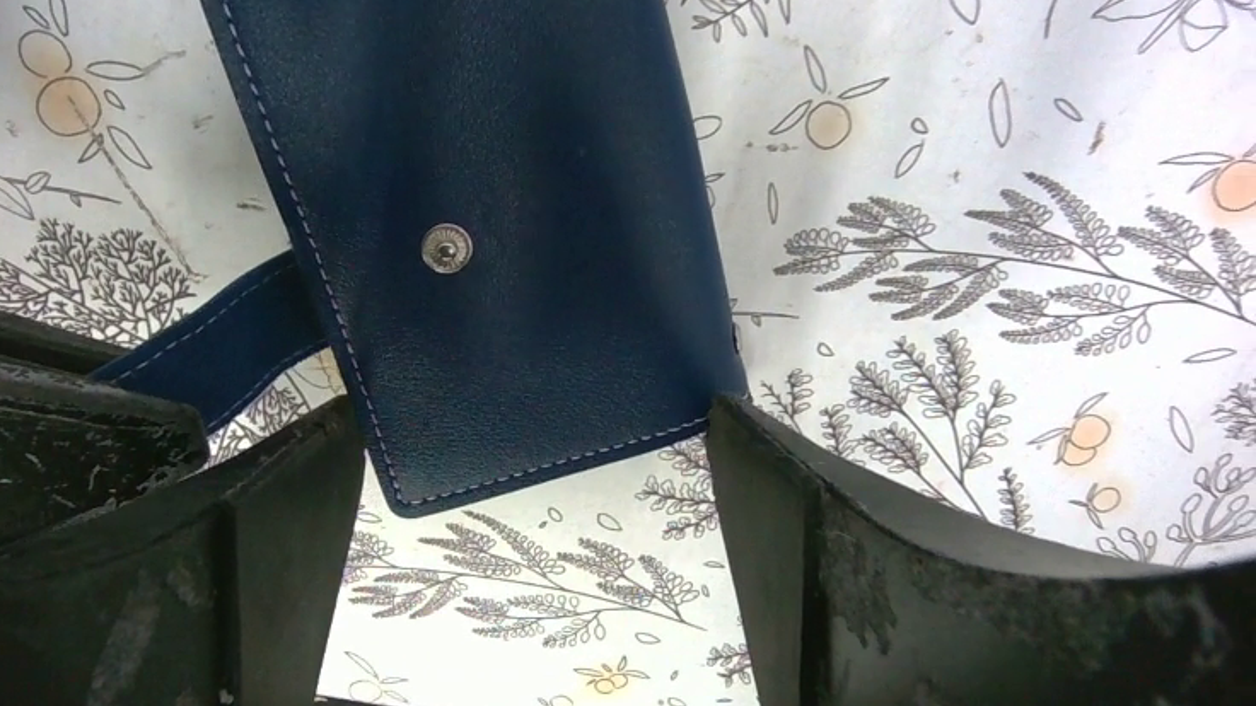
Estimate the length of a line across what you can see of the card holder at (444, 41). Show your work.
Actual size: about 7.3 cm
Edges: (292, 245), (696, 150)
Apparent size = sqrt((696 - 292)^2 + (245 - 150)^2) = 415 px
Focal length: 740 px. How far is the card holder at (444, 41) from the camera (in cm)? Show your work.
Distance from the camera = focal length * actual size / apparent size = 740 * 7.3 / 415 = 13.0 cm
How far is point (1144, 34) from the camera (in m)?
0.142
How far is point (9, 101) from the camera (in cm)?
14.4
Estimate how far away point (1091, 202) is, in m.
0.153
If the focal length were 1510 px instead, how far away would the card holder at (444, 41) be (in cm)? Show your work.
Distance from the camera = focal length * actual size / apparent size = 1510 * 7.3 / 415 = 26.6 cm
